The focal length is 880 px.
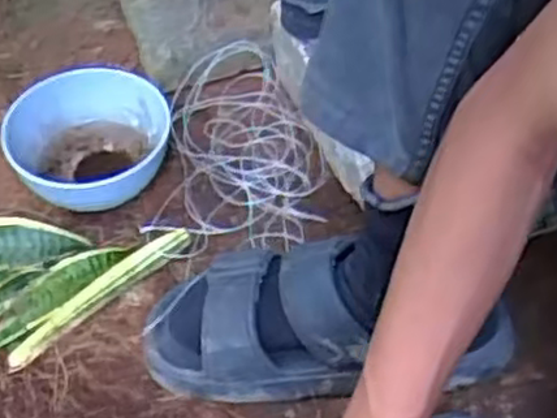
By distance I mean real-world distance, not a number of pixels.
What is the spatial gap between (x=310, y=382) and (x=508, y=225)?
0.864 feet

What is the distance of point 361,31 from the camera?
516 mm

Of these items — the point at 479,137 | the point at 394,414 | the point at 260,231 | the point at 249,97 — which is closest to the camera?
the point at 479,137

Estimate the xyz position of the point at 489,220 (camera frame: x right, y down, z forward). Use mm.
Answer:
(107, 6, 456)

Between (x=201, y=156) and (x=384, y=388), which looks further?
(x=201, y=156)

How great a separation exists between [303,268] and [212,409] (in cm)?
13.0

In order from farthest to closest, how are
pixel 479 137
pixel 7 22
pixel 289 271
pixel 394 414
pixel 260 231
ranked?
pixel 7 22 > pixel 260 231 > pixel 289 271 > pixel 394 414 > pixel 479 137

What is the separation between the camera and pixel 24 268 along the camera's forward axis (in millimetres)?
764

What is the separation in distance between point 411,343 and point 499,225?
8.0 cm

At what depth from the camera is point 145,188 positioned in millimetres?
781

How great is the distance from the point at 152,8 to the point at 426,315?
575 mm

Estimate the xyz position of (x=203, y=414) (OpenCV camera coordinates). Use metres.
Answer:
(-0.057, 0.156, 0.674)

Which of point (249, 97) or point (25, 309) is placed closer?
point (25, 309)

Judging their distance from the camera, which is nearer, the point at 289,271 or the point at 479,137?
the point at 479,137

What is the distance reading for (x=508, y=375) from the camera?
0.698 meters

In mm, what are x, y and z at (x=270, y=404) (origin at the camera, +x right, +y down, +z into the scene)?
(-7, 149, 682)

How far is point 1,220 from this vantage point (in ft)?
2.564

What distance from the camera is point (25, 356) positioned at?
70.1 cm

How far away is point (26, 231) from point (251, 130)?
24.1 cm

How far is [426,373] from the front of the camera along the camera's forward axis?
48.3 centimetres

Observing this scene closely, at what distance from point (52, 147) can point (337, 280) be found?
1.132ft

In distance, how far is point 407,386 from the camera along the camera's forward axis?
0.486 metres

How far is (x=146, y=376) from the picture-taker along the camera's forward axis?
2.301 ft
